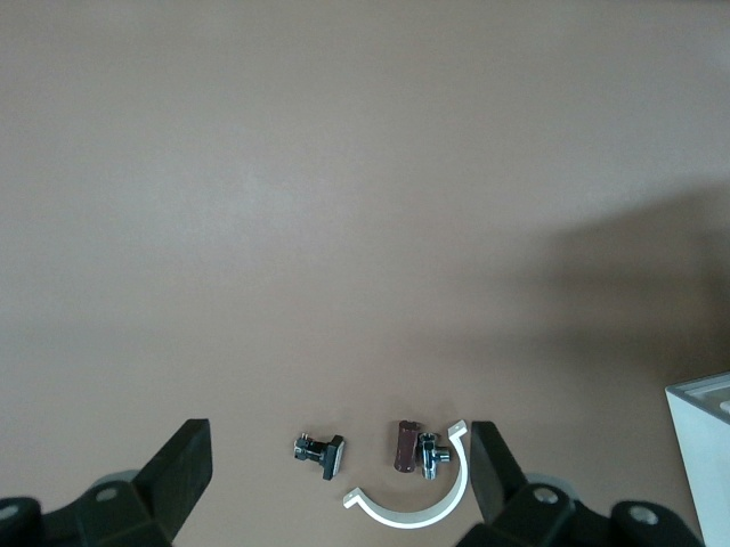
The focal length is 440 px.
Please report the distance between the lens and the clips at <412, 519>.
a. 12in b. 6in c. 24in
Answer: c. 24in
Camera-to-point <104, 309> range?
a. 84in b. 13in c. 45in d. 24in
Answer: d. 24in
Depth of point <259, 190> from the viewer?
a. 42in b. 75in c. 23in
Answer: c. 23in
Say whether point <387, 364> is located less than 20in from the camera that shot this.
a. No b. Yes
Answer: a. No
